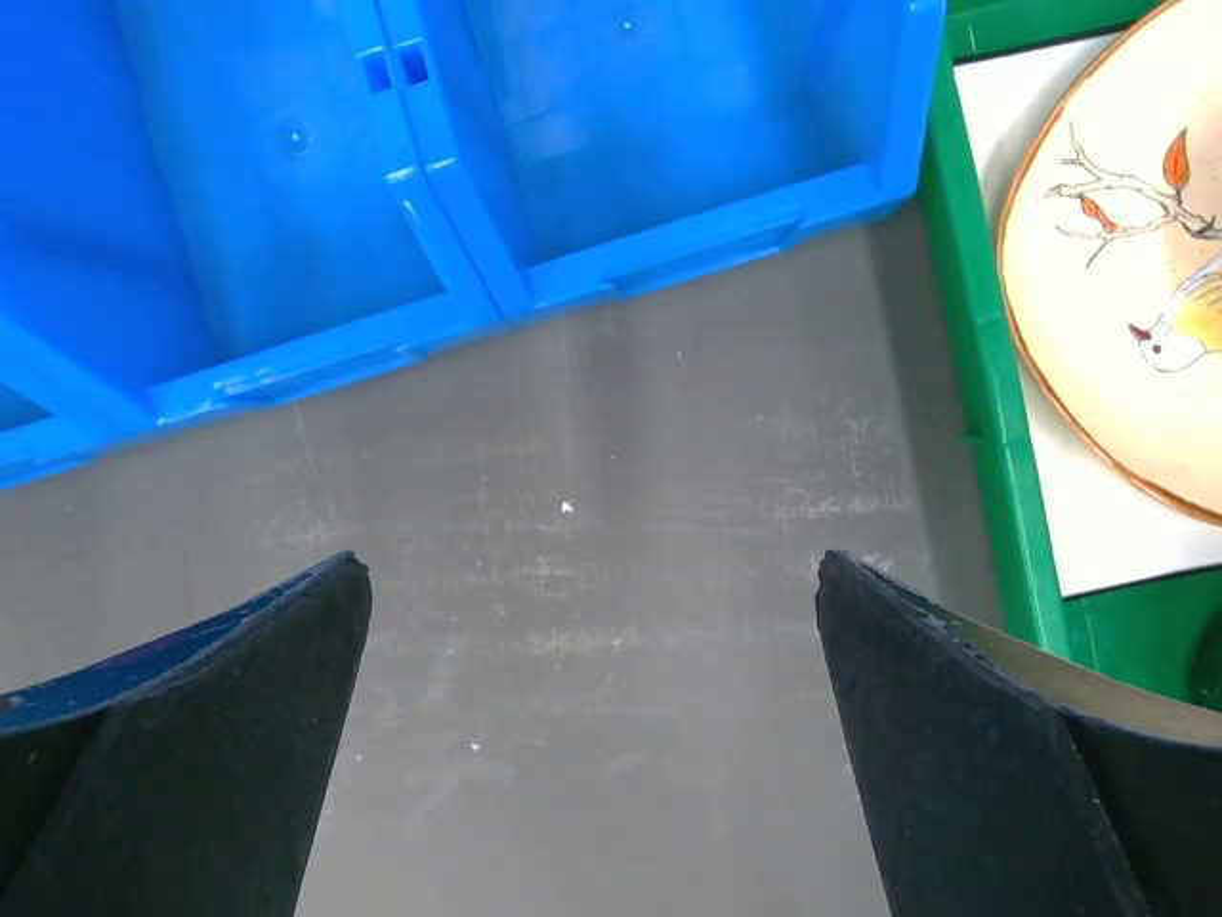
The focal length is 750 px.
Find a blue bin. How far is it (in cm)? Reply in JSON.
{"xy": [621, 148], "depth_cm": 31.5}
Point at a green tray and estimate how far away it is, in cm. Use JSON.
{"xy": [1138, 631], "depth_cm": 30.9}
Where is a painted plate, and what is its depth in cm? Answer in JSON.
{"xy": [1110, 247], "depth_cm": 28.1}
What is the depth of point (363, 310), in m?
0.328
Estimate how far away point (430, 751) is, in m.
0.338
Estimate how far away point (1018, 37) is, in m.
0.298
